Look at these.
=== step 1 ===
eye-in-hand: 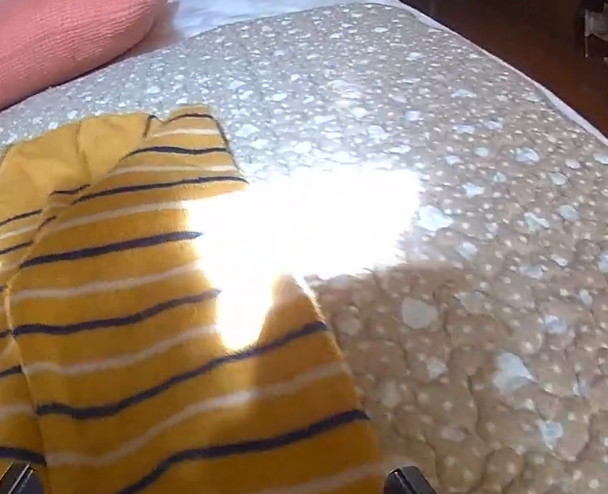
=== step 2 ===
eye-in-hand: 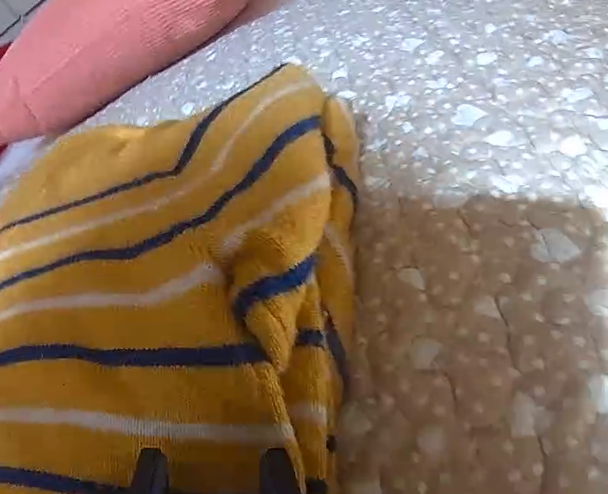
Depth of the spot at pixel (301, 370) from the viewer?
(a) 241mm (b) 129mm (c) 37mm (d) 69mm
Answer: b
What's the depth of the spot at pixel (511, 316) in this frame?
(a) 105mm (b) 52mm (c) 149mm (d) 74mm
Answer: c
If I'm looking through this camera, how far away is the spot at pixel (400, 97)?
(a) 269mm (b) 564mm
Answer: a
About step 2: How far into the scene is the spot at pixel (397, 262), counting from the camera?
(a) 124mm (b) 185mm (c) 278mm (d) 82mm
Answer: b
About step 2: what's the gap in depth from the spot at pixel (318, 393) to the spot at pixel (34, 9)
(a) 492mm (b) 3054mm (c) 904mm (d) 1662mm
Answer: d
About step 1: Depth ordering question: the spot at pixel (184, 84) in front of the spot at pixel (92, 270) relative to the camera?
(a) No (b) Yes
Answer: a
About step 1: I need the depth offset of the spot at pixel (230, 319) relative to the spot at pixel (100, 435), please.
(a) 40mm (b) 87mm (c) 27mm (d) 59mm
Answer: a
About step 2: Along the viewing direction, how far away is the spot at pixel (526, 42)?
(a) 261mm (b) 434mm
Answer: a
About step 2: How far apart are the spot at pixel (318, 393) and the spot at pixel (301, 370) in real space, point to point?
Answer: 8mm.
